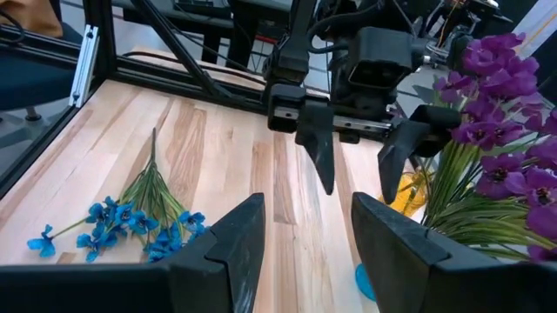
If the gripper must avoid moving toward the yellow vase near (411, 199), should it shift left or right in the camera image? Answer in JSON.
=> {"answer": "left"}
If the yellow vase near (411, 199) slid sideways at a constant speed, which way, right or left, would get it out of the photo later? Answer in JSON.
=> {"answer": "left"}
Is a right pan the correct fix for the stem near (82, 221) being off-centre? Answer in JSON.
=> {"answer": "no"}
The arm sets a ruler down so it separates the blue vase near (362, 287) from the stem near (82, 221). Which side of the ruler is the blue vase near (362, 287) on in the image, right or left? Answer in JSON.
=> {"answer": "right"}
